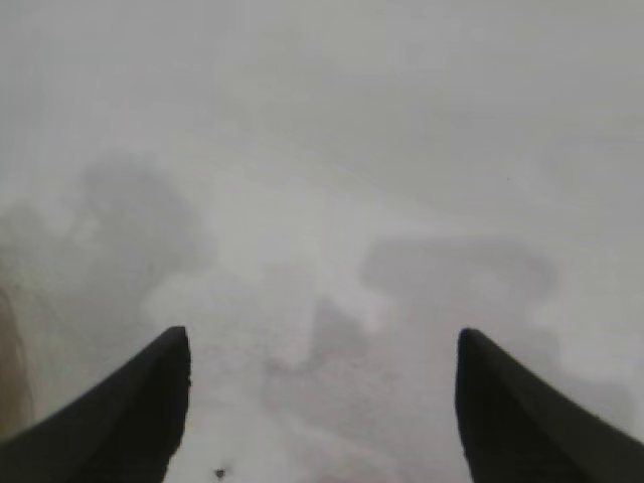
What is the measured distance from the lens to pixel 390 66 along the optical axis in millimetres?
295

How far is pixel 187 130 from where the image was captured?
321 mm

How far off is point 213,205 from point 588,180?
20.2 cm

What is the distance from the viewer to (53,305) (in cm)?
32.1

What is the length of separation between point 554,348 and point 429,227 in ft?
0.27

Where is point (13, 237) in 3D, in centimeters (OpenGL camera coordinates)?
(-20.2, -0.5, -33.8)

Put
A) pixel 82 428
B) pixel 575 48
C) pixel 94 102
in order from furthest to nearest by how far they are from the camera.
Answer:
pixel 94 102 → pixel 575 48 → pixel 82 428

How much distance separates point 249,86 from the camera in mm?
316

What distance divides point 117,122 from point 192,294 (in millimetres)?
127

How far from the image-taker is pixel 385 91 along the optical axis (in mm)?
293

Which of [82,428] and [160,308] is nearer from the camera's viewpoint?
[82,428]

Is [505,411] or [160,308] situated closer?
[505,411]

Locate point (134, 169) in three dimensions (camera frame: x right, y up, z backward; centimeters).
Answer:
(-12.0, 3.8, -32.5)

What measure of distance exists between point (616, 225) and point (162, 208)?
24.7cm

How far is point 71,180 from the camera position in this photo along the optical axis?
33.5 centimetres

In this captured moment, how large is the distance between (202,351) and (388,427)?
0.360 feet

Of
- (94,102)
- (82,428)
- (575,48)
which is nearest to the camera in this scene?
(82,428)

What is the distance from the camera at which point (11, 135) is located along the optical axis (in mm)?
355

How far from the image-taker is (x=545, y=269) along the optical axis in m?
0.25

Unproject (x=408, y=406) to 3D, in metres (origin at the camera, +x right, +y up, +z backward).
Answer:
(0.041, -0.088, -0.258)

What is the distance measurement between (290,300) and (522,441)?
0.20m

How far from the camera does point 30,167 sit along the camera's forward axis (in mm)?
346
